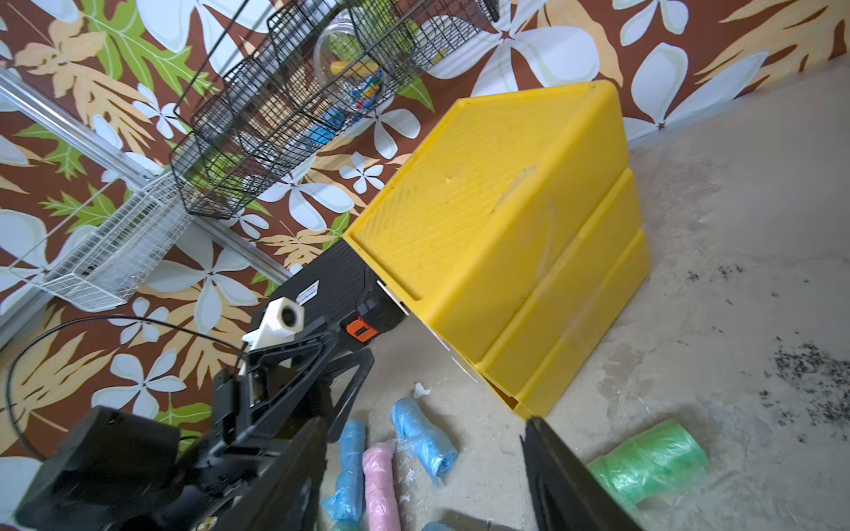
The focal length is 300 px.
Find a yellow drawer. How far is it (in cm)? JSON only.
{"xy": [467, 227], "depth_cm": 21.8}
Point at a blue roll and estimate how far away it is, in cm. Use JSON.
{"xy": [423, 439], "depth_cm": 35.0}
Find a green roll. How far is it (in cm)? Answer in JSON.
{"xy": [659, 461], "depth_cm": 22.9}
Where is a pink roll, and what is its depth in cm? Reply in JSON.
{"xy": [382, 505], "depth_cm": 34.3}
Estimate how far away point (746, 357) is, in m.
0.257
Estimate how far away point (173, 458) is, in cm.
23.1
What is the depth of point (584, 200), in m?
0.227
